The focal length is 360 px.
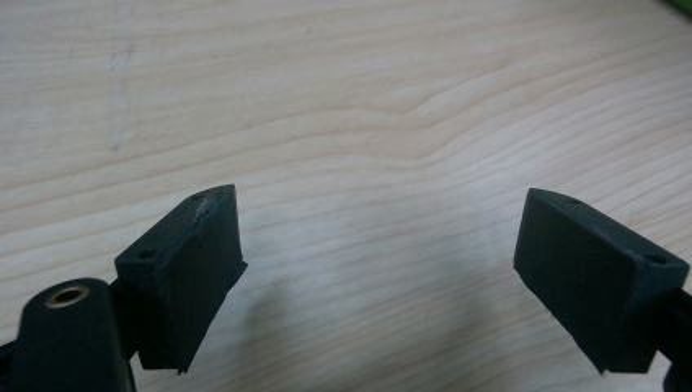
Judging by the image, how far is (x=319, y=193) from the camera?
0.13m

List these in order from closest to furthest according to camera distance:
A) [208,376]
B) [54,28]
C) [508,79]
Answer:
[208,376], [508,79], [54,28]

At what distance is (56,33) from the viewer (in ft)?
0.62

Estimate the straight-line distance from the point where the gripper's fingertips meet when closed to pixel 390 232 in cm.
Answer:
1.2

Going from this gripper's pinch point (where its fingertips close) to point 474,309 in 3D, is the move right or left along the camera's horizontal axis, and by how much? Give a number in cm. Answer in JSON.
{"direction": "right", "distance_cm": 3.0}

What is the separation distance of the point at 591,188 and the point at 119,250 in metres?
0.17

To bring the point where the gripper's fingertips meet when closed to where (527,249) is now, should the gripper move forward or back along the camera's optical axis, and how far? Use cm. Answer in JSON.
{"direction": "back", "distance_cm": 2.3}

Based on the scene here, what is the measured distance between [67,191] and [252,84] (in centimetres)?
8.5

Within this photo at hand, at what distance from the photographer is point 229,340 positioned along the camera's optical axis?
10.5cm

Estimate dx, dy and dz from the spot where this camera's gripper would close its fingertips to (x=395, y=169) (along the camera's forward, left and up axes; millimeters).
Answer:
(23, -10, 18)

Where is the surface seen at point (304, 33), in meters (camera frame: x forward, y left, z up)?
(0.184, 0.022, 0.085)

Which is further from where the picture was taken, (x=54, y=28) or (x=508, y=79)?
(x=54, y=28)

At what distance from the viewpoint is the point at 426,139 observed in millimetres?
144

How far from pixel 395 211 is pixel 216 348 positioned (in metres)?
0.07

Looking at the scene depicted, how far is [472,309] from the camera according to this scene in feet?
0.36

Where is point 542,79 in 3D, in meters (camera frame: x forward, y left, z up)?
(0.162, -0.091, 0.054)

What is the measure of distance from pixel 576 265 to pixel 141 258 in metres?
0.09

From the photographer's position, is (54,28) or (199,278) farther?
(54,28)

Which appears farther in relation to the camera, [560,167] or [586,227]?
[560,167]

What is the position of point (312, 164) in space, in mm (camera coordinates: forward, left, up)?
(139, 13, 13)

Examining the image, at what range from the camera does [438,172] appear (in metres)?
0.14

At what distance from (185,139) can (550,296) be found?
139mm

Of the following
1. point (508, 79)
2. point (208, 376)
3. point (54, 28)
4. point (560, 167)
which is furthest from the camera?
point (54, 28)

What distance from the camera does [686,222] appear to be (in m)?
0.12

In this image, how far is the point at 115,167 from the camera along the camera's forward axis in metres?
0.14

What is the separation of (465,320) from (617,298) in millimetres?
48

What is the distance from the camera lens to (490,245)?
120 millimetres
